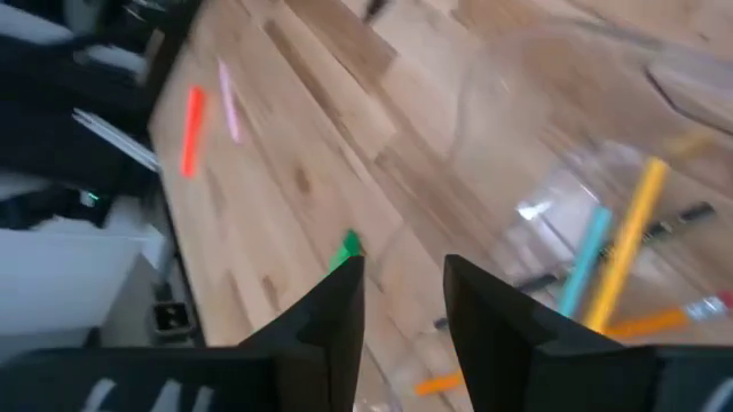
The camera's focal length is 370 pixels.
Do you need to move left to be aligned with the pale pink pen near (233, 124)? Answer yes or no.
yes
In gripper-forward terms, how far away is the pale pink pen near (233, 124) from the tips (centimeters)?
39.6 centimeters
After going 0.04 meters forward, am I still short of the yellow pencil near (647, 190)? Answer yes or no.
yes
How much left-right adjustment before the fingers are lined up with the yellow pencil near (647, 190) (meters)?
0.130 meters right
